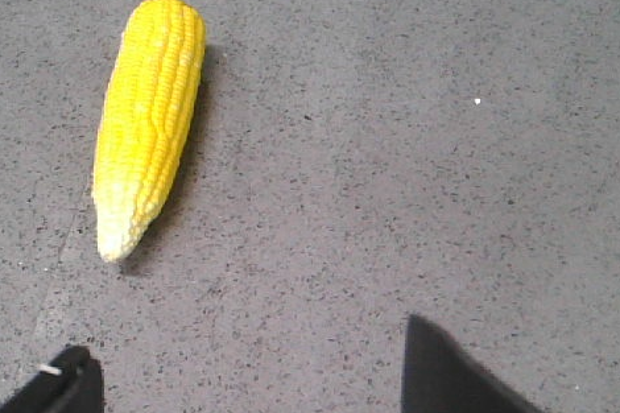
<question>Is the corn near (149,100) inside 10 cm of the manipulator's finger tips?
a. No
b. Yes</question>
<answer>a. No</answer>
